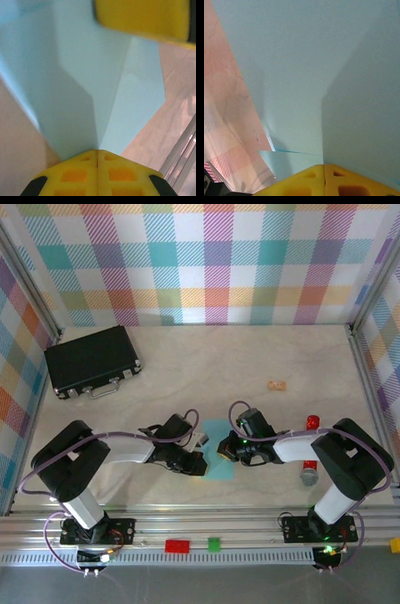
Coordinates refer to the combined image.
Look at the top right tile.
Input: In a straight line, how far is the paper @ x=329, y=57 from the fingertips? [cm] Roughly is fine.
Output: 6
